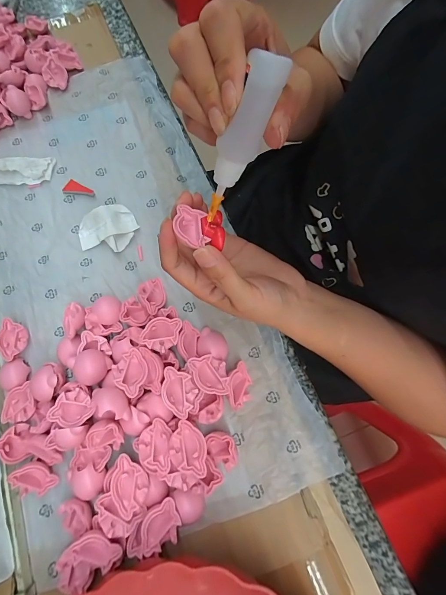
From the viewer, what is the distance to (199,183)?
0.326 metres

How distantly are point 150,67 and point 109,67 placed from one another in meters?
0.055

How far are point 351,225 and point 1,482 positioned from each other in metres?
0.366

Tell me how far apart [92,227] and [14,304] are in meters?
0.108

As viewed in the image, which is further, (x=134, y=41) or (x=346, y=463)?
(x=134, y=41)

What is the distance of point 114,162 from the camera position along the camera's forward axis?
0.314 meters

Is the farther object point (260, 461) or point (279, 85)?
point (260, 461)

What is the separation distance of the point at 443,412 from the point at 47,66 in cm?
53.4

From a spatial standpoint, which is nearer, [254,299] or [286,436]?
[254,299]

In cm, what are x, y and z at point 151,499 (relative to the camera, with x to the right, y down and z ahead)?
(-6.0, 15.0, 26.4)

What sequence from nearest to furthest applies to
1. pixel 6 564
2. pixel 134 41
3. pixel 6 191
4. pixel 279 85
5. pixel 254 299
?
1. pixel 279 85
2. pixel 254 299
3. pixel 6 564
4. pixel 6 191
5. pixel 134 41

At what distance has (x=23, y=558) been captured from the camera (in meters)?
0.258

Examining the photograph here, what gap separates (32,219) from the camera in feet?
0.974

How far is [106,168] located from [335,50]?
0.256 m

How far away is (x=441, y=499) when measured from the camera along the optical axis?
1.823 ft

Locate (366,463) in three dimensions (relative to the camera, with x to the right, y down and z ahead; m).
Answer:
(0.373, 0.431, 1.027)

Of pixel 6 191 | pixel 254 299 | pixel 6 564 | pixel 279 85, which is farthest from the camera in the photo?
pixel 6 191

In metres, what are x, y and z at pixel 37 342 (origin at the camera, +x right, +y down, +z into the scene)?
(-0.180, 0.040, 0.283)

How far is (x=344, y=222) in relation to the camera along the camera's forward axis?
0.305 m

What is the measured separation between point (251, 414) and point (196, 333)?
0.080m

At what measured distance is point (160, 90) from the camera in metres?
0.343

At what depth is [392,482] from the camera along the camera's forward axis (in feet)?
1.947

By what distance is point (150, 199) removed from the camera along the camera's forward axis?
311 millimetres
